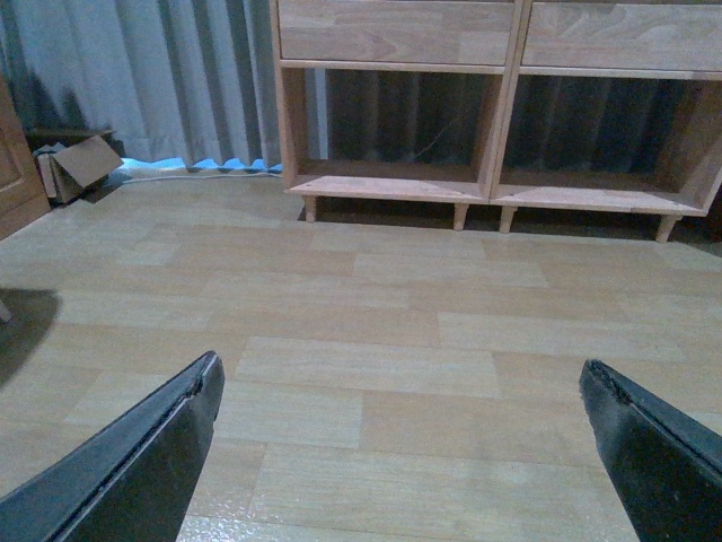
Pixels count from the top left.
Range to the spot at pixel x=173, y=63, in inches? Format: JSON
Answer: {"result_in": 62.7}
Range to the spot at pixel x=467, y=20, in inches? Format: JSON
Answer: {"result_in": 42.7}
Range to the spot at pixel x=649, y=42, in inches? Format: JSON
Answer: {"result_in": 42.7}
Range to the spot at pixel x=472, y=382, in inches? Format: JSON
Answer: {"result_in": 33.1}
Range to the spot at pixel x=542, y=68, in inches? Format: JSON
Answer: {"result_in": 44.9}
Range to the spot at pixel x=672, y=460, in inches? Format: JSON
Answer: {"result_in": 2.9}
